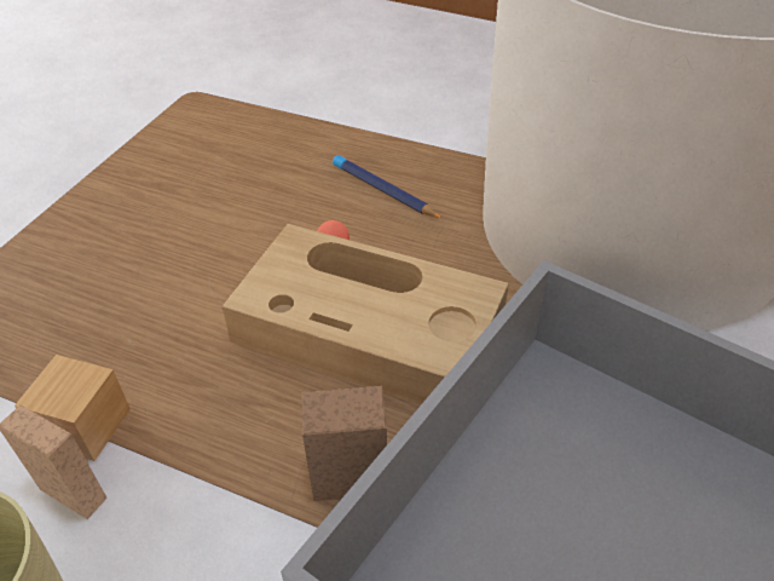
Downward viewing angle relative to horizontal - 45°
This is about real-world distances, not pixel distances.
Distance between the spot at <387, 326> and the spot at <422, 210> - 154 mm
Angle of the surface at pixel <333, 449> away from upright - 0°
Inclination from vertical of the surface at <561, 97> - 0°
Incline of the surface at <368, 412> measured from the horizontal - 0°
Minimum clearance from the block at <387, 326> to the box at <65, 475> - 126 mm
